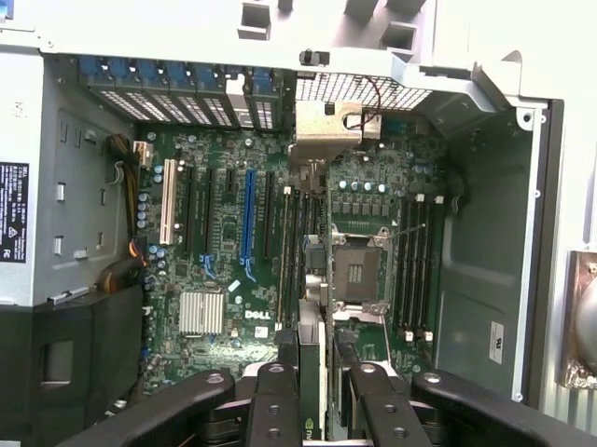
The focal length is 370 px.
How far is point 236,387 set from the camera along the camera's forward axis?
10.5cm

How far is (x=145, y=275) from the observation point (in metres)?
0.375

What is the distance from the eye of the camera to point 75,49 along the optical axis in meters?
0.231

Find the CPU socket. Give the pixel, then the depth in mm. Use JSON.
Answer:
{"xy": [359, 274], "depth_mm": 388}

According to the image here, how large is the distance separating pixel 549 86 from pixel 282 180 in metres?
0.237

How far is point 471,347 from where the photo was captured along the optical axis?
324 millimetres

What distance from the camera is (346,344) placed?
135 mm

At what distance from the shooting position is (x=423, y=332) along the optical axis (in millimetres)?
381

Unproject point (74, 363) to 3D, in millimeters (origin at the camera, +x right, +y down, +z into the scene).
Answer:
(-159, 97, 259)

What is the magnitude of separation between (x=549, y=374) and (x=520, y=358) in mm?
250

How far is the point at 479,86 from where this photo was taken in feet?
0.833

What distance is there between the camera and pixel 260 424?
0.255ft

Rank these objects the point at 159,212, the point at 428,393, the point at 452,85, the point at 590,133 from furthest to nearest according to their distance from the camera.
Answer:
the point at 590,133, the point at 159,212, the point at 452,85, the point at 428,393

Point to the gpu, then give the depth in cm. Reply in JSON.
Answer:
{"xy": [312, 358], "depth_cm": 13.3}

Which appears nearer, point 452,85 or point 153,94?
point 452,85

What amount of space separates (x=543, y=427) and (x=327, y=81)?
0.882 ft

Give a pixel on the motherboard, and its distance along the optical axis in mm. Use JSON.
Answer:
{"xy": [215, 270], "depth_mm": 383}

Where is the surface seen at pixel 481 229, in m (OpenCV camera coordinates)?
(0.161, 0.001, 0.320)

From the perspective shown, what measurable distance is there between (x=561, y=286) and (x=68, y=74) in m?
0.532
